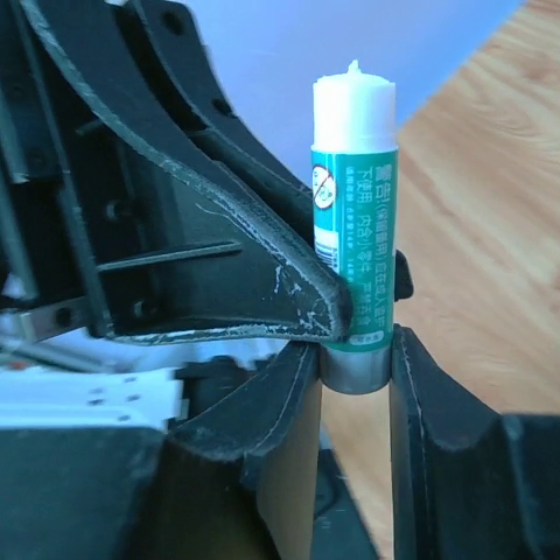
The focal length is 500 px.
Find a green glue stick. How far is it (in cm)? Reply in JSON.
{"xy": [354, 151], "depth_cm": 10.5}
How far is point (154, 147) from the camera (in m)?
0.126
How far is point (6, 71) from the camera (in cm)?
13.0
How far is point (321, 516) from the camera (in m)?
0.472
